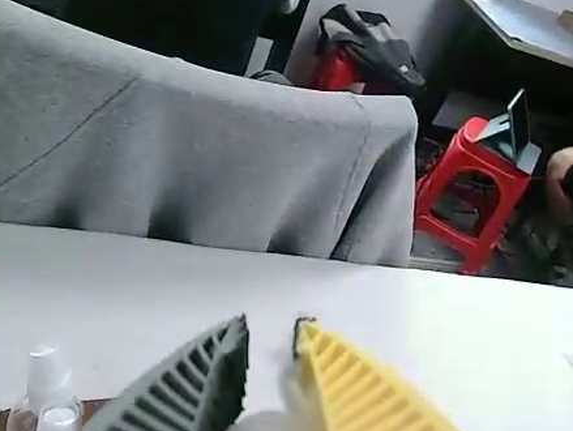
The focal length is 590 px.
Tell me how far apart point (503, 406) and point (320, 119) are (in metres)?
0.32

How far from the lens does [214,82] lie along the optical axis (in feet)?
1.62

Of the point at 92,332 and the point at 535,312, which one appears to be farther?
the point at 535,312

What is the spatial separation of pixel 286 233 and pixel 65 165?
0.22 m

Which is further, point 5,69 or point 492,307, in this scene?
point 492,307

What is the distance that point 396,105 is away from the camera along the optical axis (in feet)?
1.84

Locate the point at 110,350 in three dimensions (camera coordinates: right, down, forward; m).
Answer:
(-0.144, 0.110, 0.488)

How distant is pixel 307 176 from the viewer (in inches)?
22.66

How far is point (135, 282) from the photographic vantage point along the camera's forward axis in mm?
554

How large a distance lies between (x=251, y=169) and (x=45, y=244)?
205mm

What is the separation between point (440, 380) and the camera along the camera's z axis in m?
0.56

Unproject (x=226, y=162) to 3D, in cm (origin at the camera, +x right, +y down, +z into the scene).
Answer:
(-5.5, -4.9, 54.4)

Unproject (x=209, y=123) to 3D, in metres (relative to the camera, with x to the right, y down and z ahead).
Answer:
(-0.067, -0.081, 0.516)

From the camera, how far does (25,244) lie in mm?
554

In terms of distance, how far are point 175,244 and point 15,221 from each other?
0.494ft

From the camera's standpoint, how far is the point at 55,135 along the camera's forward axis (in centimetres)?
51.3

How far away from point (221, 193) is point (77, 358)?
19.2cm

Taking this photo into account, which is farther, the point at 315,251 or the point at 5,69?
the point at 315,251

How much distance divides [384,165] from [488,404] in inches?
9.77

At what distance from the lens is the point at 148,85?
19.29 inches

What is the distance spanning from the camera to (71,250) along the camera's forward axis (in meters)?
0.56
